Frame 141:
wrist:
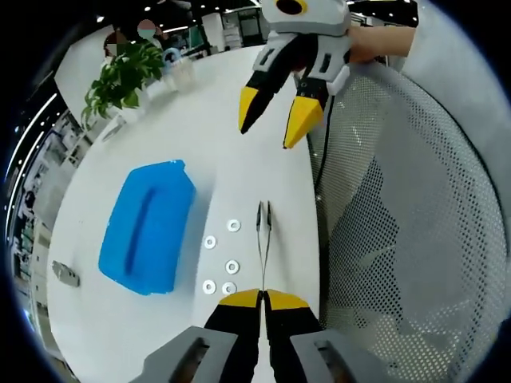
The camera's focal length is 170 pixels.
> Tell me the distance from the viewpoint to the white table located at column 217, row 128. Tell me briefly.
The white table located at column 217, row 128 sits about 30.5 centimeters away.
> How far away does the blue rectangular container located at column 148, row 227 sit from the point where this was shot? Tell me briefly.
It's about 21.3 centimeters away.
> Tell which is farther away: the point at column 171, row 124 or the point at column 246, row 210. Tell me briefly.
Farther: the point at column 171, row 124
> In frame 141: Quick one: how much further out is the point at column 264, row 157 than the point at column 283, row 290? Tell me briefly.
8.7 centimeters more distance.
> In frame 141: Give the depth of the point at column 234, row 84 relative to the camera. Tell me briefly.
The depth is 42.9 centimeters.
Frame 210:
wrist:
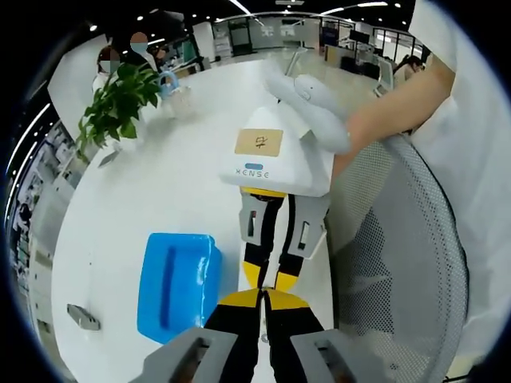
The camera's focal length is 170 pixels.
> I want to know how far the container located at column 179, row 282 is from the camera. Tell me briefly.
Looks like 23.3 centimeters.
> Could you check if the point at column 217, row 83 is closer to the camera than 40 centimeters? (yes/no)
no
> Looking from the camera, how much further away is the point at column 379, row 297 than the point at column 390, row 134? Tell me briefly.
It's 2.8 centimeters farther away.
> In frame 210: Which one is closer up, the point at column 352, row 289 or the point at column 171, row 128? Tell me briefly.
That would be the point at column 352, row 289.
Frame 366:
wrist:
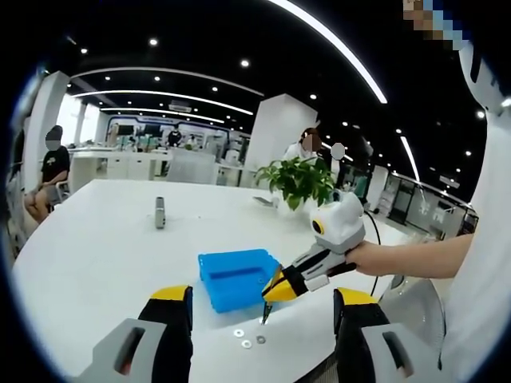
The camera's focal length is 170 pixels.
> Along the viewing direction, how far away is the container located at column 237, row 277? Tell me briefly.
The container located at column 237, row 277 sits about 35.1 centimeters away.
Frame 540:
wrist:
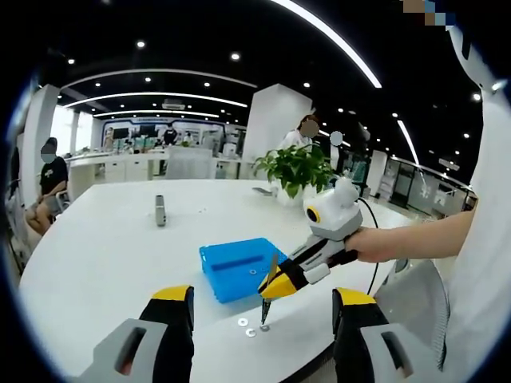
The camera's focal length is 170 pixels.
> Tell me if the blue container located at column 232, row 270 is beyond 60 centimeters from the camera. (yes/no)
no
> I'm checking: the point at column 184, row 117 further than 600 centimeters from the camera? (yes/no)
no
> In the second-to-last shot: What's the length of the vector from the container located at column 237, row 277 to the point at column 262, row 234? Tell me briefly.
I'd say 26.4 centimeters.
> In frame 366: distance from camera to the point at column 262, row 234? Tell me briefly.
Around 60.4 centimeters.
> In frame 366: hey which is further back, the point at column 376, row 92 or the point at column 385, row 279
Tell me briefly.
Looks like the point at column 376, row 92.
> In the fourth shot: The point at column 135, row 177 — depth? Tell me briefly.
About 190.0 centimeters from the camera.
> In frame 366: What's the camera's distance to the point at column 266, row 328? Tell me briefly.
That's 23.8 centimeters.
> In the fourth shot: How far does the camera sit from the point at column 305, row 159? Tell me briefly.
Roughly 73.2 centimeters.
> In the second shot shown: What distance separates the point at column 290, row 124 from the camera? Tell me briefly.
The depth is 7.3 centimeters.
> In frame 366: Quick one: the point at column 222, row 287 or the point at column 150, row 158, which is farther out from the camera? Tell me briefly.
I think the point at column 150, row 158.
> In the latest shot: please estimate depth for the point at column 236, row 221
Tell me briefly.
About 59.3 centimeters.
